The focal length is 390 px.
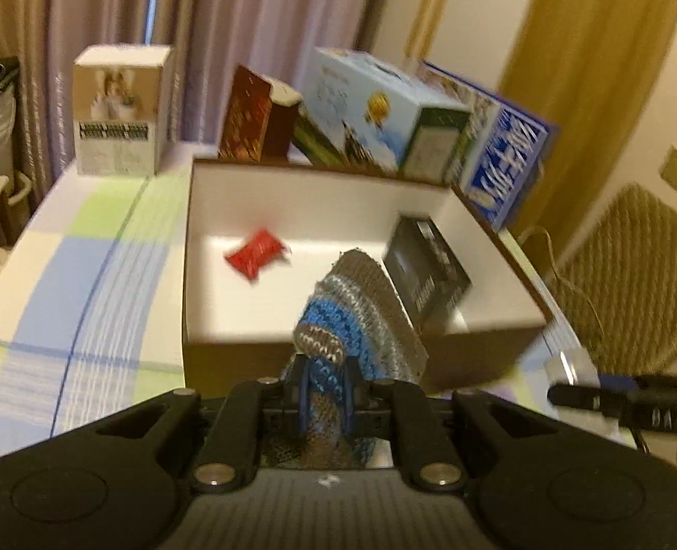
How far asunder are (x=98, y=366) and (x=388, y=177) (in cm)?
39.0

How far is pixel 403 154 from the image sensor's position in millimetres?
506

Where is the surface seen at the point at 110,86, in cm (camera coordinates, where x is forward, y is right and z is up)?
(40.3, -30.5, 25.2)

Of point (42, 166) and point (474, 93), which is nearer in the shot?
point (474, 93)

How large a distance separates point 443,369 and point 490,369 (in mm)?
76

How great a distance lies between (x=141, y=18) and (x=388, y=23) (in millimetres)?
863

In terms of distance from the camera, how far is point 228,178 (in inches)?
16.14

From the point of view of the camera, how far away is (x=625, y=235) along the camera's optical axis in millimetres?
777

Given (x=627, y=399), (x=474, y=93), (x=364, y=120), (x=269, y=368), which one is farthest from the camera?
(x=474, y=93)

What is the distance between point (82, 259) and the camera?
378mm

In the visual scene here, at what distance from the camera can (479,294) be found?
45.3 centimetres

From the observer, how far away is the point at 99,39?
0.995 metres

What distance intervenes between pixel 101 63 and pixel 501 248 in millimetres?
560

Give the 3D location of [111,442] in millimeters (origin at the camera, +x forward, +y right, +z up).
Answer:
(61, -45, -33)

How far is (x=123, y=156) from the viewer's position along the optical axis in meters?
0.483

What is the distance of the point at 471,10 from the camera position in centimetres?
69.4

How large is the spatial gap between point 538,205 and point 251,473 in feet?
3.325

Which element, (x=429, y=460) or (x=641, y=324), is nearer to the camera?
(x=429, y=460)

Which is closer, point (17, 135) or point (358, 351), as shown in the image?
point (358, 351)

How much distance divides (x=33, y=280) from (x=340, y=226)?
0.391 meters

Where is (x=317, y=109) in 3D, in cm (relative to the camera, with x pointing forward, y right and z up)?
(63.0, -3.6, 29.0)

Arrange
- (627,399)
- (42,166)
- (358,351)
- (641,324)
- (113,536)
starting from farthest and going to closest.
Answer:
(42,166)
(641,324)
(627,399)
(358,351)
(113,536)

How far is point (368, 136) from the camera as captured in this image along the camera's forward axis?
54.8cm
